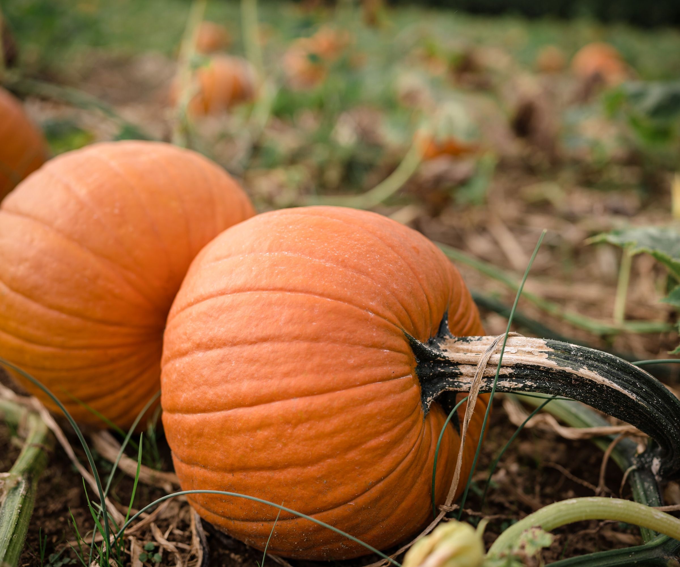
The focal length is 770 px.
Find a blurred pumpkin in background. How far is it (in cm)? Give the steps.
Location: (220, 85)
Edge pixels: (173, 104), (254, 70)
Size in the image = sqrt((254 - 173)^2 + (104 - 70)^2) = 88 px
True size ≈ 20.0 cm
Depth = focal length * true size / size in the image = 770 * 20.0 / 88 = 175.0 cm
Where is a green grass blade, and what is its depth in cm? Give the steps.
Location: (498, 372)
Edge pixels: (458, 517), (543, 231)
Size in the image = sqrt((543 - 458)^2 + (517 - 231)^2) = 298 px
True size ≈ 20.7 cm
Depth = focal length * true size / size in the image = 770 * 20.7 / 298 = 53.5 cm
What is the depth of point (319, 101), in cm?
141.6
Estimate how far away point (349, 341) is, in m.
0.531
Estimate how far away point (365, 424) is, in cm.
52.0
